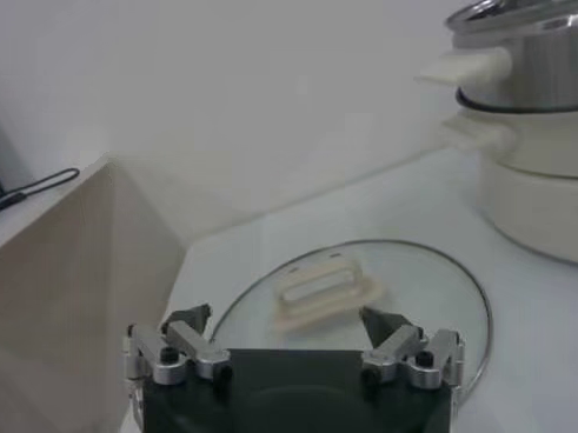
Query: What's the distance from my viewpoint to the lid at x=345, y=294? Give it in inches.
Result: about 14.3in
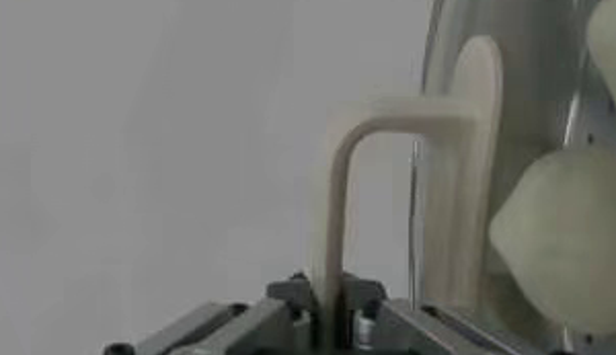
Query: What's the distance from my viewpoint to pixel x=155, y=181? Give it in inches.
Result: about 18.2in
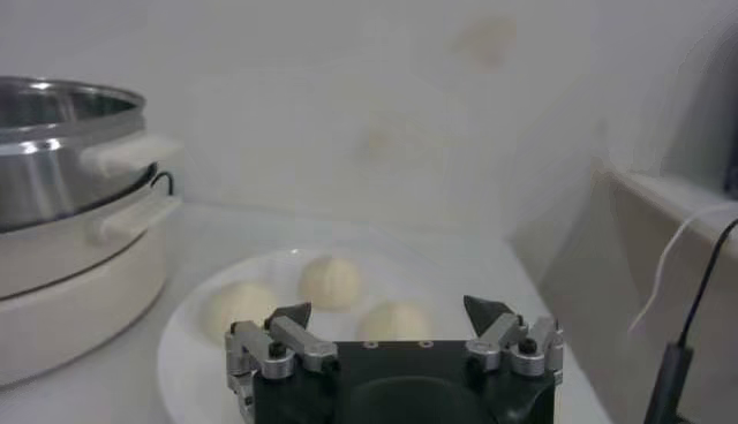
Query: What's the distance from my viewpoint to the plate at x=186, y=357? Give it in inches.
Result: about 14.6in
